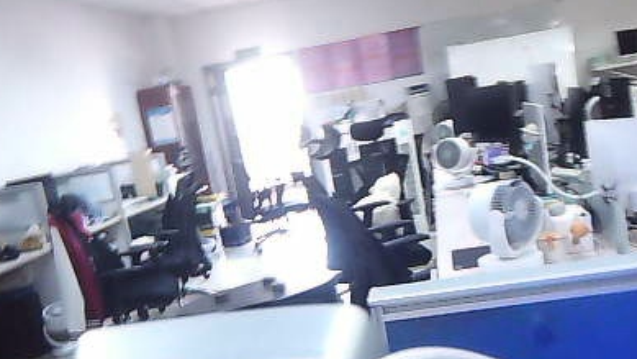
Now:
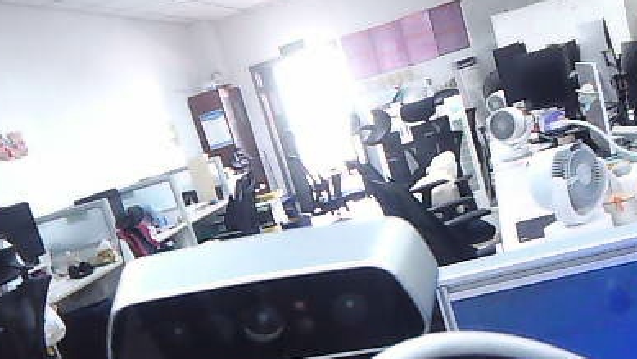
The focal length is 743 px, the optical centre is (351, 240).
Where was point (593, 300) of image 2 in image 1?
[520, 332]
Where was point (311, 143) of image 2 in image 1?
[258, 150]
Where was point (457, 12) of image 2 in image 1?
[415, 39]
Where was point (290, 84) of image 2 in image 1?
[242, 89]
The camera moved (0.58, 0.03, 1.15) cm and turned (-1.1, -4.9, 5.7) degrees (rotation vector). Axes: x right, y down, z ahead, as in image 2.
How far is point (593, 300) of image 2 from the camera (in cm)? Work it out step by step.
In image 1: (520, 332)
Lens distortion: small
Corrected for the turn = (520, 332) rotated by (1.1, 4.9, -5.7) degrees = (596, 299)
Parallax in x = 596 - 593 = 3 px, too small to triangulate
Depth by eye ≈ 58.5 cm
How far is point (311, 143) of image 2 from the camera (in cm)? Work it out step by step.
In image 1: (258, 150)
Lens distortion: small
Corrected for the turn = (258, 150) rotated by (1.1, 4.9, -5.7) degrees = (313, 143)
Parallax in x = 313 - 311 = 2 px, too small to triangulate
Depth by eye ≈ 648.4 cm
